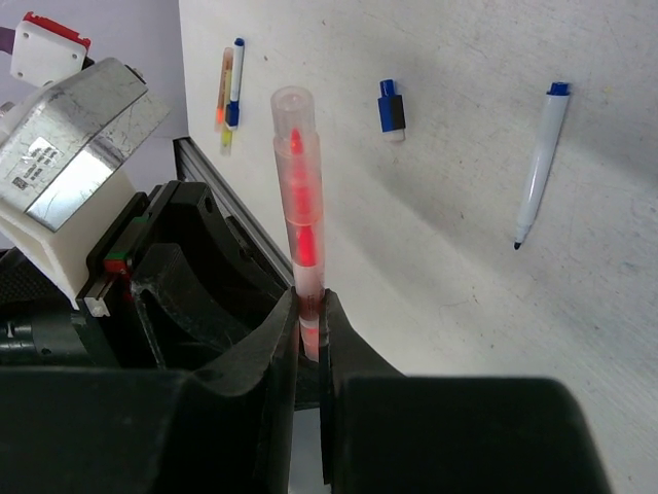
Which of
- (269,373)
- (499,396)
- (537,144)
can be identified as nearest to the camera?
(499,396)

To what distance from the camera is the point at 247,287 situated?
191mm

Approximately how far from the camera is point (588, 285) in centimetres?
20.5

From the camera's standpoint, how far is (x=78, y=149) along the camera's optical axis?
10.3 centimetres

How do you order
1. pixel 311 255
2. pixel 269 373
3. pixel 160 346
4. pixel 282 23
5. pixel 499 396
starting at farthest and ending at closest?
1. pixel 282 23
2. pixel 160 346
3. pixel 311 255
4. pixel 269 373
5. pixel 499 396

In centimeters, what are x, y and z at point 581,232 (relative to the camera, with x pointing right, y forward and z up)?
(12.6, 20.0, 1.1)

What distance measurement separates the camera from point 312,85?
0.351 metres

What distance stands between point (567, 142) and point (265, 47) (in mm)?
308

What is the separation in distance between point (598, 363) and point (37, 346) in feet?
0.878

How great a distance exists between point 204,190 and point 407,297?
20.3 cm

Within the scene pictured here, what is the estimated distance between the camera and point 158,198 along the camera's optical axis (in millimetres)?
169

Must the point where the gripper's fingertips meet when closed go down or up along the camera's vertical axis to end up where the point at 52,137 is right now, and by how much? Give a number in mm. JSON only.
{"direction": "up", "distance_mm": 46}

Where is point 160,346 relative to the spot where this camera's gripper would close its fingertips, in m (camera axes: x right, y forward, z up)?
(-0.057, 0.002, -0.019)

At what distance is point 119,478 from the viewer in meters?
0.030

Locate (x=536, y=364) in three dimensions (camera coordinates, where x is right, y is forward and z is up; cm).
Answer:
(12.7, 24.5, -6.8)

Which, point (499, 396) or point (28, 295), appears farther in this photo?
point (28, 295)

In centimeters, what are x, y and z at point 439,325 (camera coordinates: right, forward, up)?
(8.4, 30.7, -5.5)

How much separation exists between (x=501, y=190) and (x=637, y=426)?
0.462ft

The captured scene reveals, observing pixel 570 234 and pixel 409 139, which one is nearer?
pixel 570 234

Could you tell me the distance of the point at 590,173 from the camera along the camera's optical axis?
0.189m

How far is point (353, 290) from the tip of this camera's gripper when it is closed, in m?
0.248

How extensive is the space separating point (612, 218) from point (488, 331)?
11.0 cm

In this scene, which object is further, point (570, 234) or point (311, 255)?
point (570, 234)

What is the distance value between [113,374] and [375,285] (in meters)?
0.333

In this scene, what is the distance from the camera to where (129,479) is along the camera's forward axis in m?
0.031

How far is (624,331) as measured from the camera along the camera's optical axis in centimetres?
19.7

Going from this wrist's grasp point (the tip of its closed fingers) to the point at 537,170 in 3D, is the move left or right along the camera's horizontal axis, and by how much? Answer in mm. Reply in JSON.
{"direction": "right", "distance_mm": 114}
